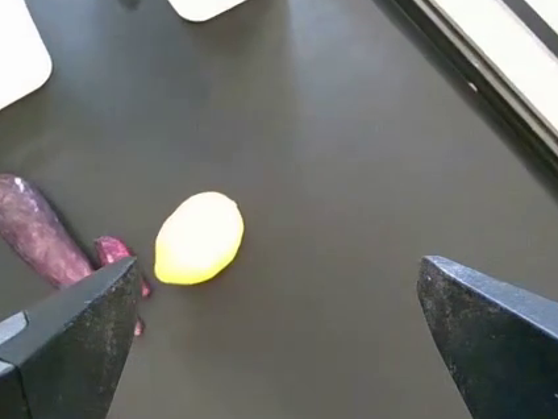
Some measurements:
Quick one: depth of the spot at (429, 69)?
About 42.5 centimeters.

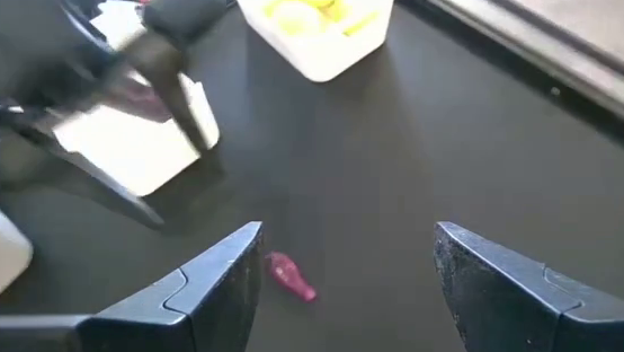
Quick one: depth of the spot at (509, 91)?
About 42.0 centimeters.

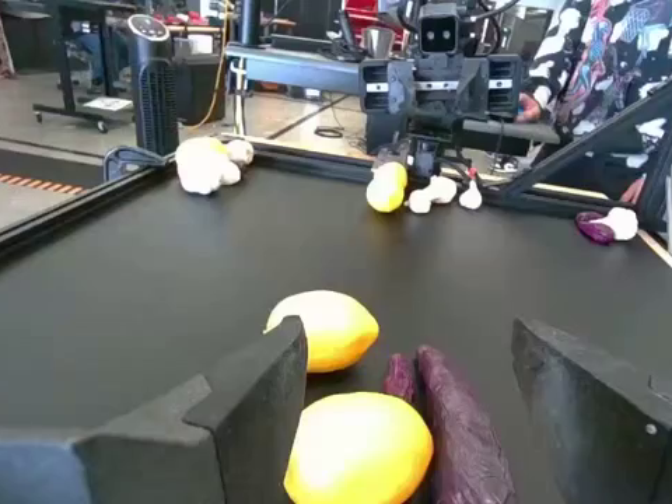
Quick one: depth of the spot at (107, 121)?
About 419.3 centimeters.

